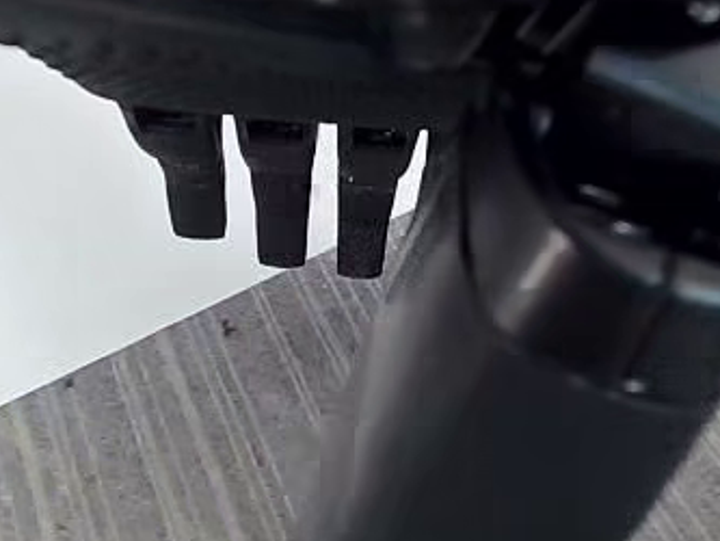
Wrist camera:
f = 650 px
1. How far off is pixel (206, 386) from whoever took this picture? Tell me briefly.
Roughly 72.0 centimeters from the viewpoint.
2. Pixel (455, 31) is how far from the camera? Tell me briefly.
The camera is 5.7 centimeters from pixel (455, 31).
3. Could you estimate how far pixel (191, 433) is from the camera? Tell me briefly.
Roughly 69.7 centimeters from the viewpoint.
